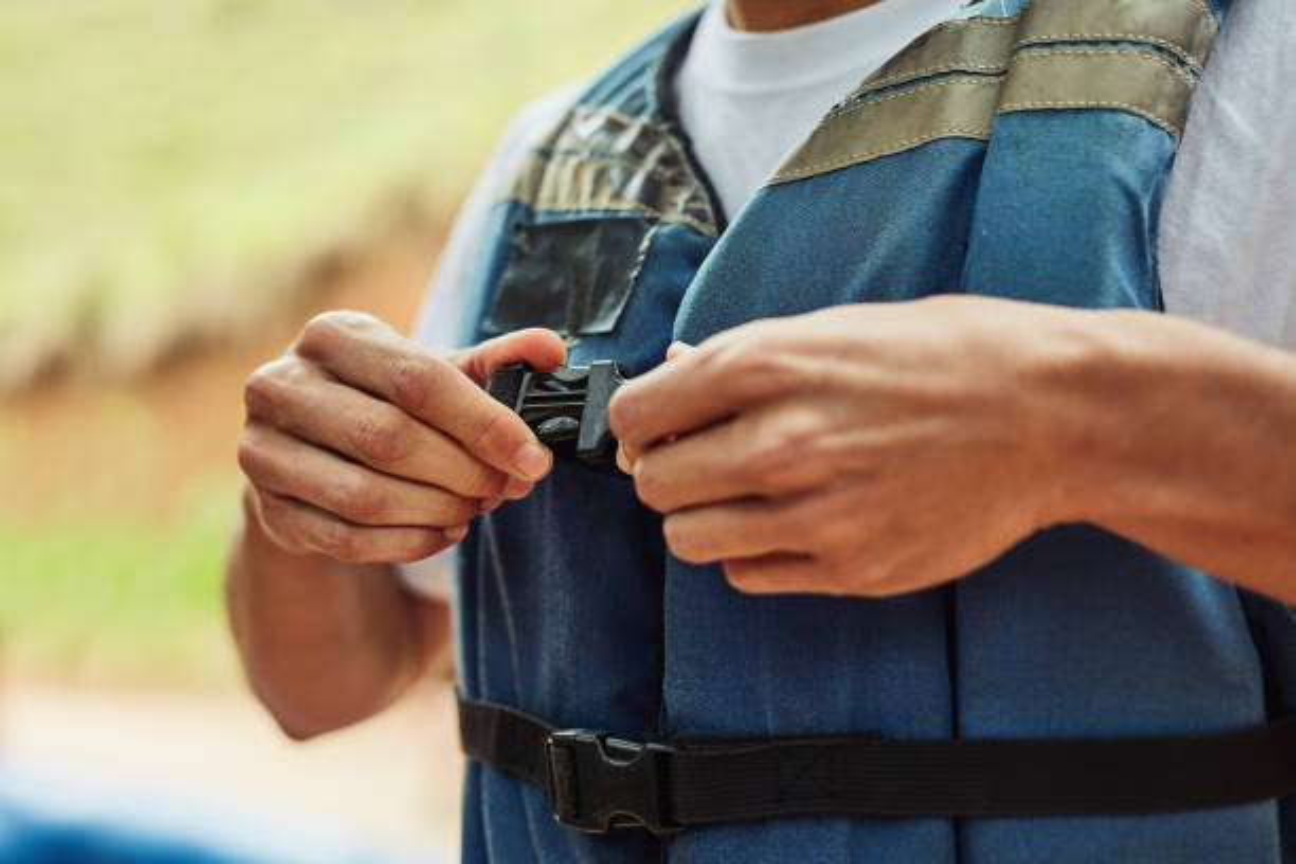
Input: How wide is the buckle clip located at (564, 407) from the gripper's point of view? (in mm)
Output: Roughly 38 millimeters
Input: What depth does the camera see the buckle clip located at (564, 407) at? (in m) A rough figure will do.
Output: Roughly 0.75 meters
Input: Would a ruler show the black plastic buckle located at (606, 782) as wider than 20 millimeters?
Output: Yes
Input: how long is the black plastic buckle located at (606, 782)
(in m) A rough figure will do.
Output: Roughly 0.06 meters
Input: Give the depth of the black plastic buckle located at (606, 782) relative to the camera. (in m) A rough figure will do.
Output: Roughly 0.76 meters
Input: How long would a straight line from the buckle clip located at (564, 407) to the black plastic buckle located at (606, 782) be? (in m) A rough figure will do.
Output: Roughly 0.15 meters
